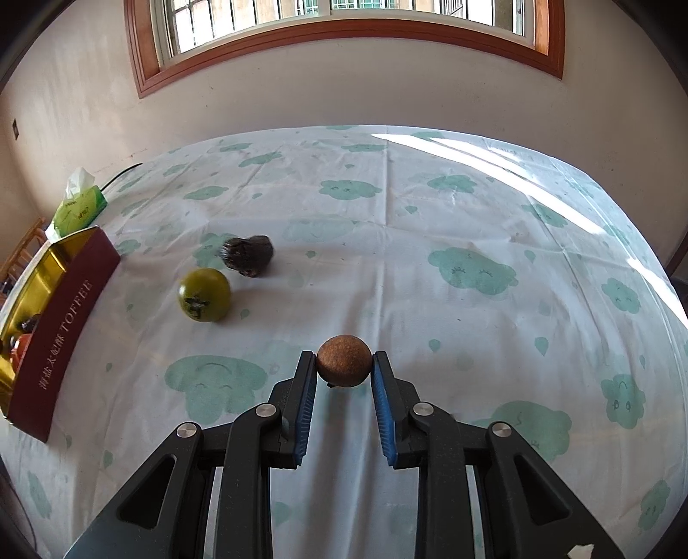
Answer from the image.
- What's the spatial distance between the small brown round fruit at (342, 360) and the dark wrinkled fruit at (249, 257) in inches?
- About 4.0 inches.
- distance camera the green tomato
Give it in inches.
- About 5.7 inches.
- Not the length, the width: how wide is the small brown round fruit at (342, 360) in inches?
- About 0.9 inches.
